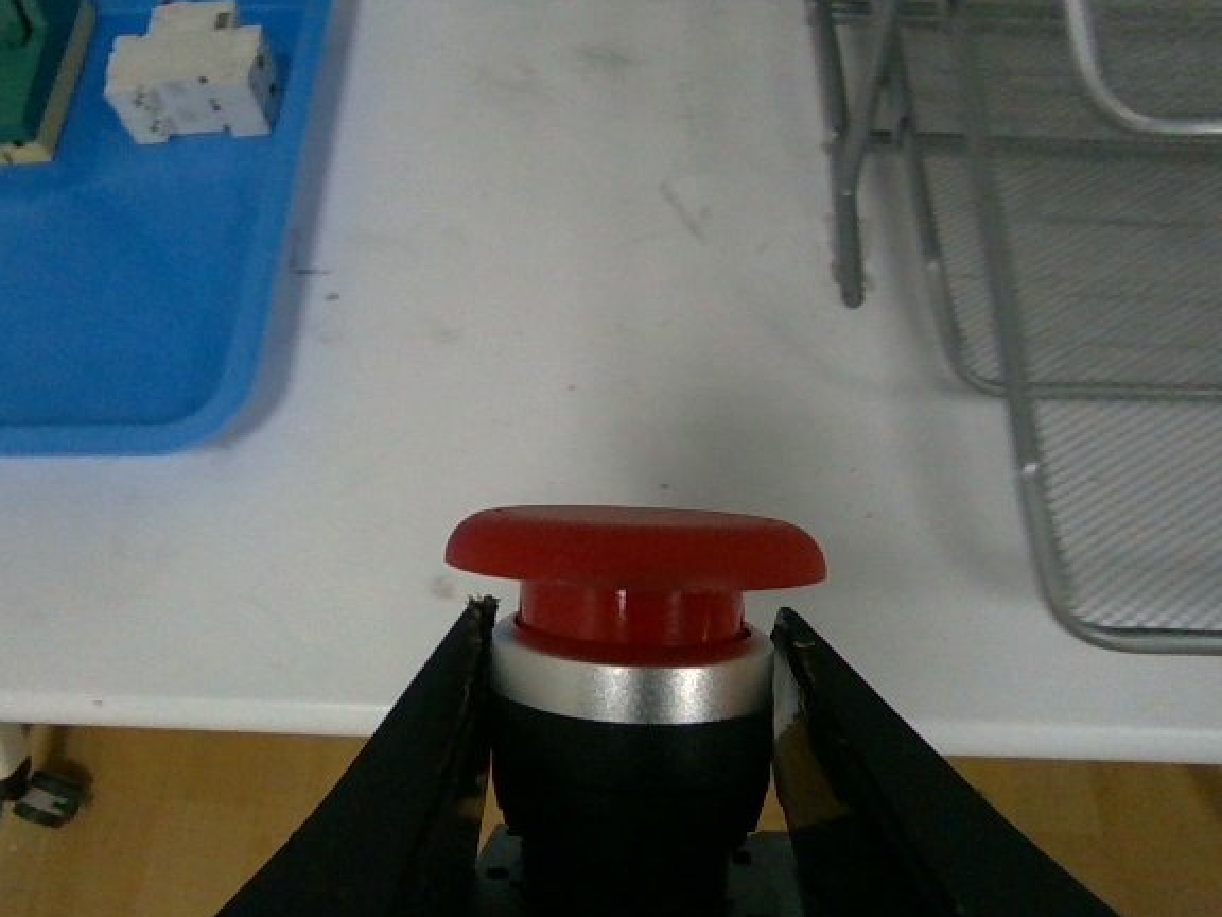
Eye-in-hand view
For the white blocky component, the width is 9 centimetres.
